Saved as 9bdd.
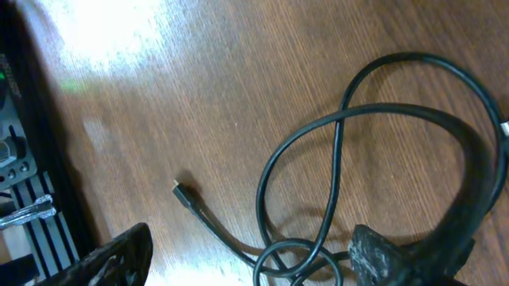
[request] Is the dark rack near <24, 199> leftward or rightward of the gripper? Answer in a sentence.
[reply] Relative to the end effector, the dark rack near <24, 199> falls on the left.
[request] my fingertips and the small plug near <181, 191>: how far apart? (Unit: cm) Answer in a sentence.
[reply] The straight-line distance between the gripper tips and the small plug near <181, 191> is 14.5 centimeters.
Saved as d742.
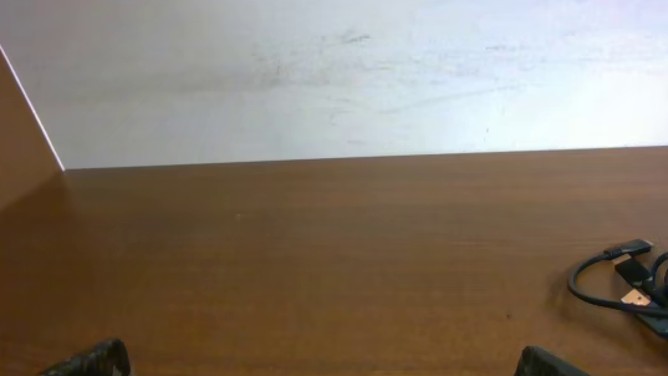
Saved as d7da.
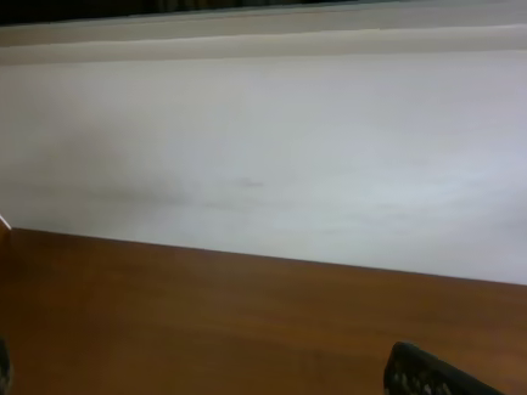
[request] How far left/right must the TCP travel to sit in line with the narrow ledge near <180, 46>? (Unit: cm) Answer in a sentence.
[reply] The left/right gap between the gripper fingers and the narrow ledge near <180, 46> measures 2.7 centimeters left.
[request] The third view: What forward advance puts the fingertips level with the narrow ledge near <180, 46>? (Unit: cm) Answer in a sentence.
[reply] The approach-axis offset between the TCP and the narrow ledge near <180, 46> is 39.7 centimeters.
